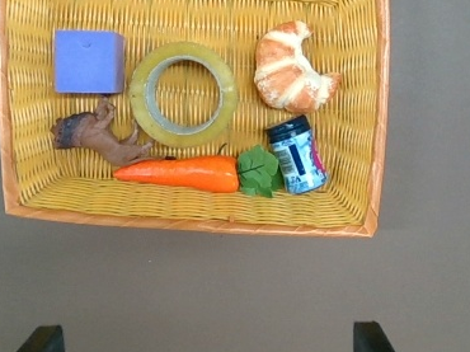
Input: Let's figure out how wide the purple cube seen at <89, 57> is. A rough figure will do. Don't use digits.
Output: sixty-eight millimetres
Input: teleop here, will the tape seen at <177, 136> fit between the pads at 200 millimetres open?
Output: yes
Input: Measure the width of the small can seen at <292, 140> from the image. A rough figure will do. Don't use digits.
Output: forty millimetres
Input: Distance, the small can seen at <292, 140> to the croissant seen at <288, 85>? A rough figure will do. Don't use digits.
Output: fifty-seven millimetres
Input: If you stretched a string from the purple cube seen at <89, 57> straight to the tape seen at <177, 136>, how long would it be? A rough figure will do. Don't use digits.
Output: one hundred nineteen millimetres
Input: What is the maximum extent of the small can seen at <292, 140>? A rough figure will do. Don't use digits.
Output: seventy-seven millimetres
Input: Give me the range from the camera to the tape seen at <177, 136>. A rough figure will do. Don't use digits.
Output: five hundred twenty-five millimetres
